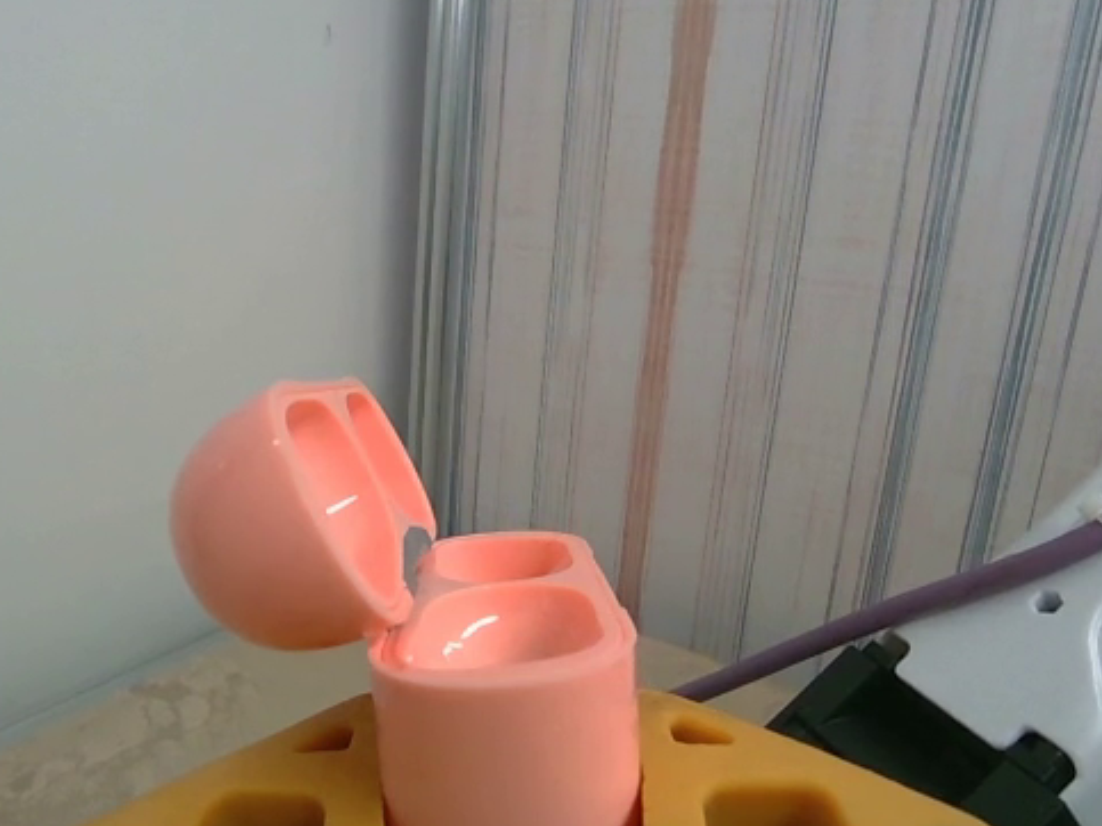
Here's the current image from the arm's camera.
Give your best guess for how wide the lid seen at (302, 514) is. (Unit: mm) Just the number. 20
How far away does the lid seen at (302, 514) sit from the point where this was shot? (Unit: mm) Just the number. 65
